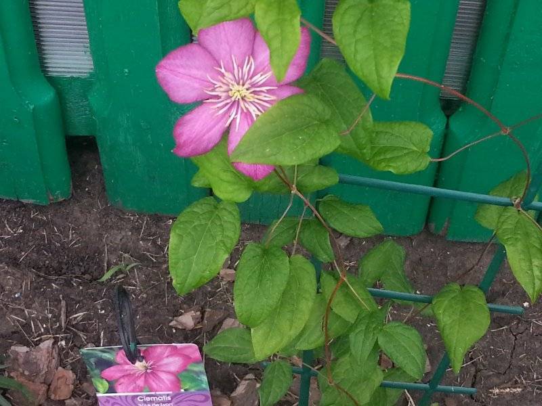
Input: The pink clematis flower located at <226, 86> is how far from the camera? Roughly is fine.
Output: 60 cm
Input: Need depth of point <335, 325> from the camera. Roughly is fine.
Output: 73 cm
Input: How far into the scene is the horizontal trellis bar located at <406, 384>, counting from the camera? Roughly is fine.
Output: 84 cm
